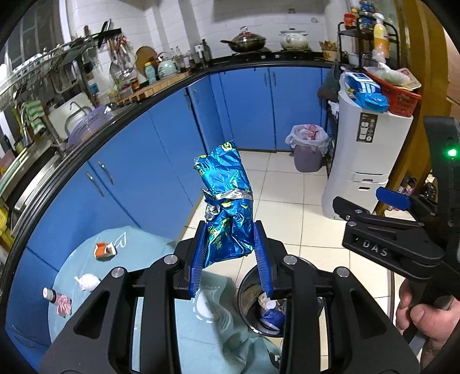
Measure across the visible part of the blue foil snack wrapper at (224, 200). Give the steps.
Real size ≈ 8.1 cm
Edges: (220, 146), (230, 258)
Apparent size = √((230 - 220)² + (258 - 146)²) = 112 px
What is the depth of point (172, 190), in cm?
95.1
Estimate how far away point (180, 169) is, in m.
1.011
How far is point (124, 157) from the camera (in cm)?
61.6
